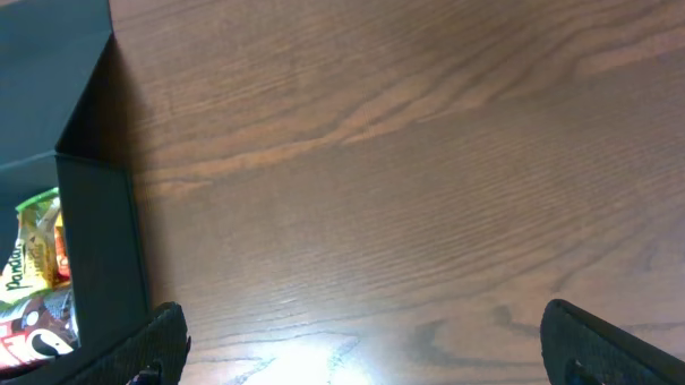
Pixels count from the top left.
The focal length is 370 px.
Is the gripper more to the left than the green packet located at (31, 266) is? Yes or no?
no

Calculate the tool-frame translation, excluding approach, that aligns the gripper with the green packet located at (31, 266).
0.297m left, then 0.124m down

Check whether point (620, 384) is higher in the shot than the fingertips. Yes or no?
no

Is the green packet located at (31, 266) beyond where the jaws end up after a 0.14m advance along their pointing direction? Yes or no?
yes

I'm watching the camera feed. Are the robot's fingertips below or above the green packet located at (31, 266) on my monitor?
below

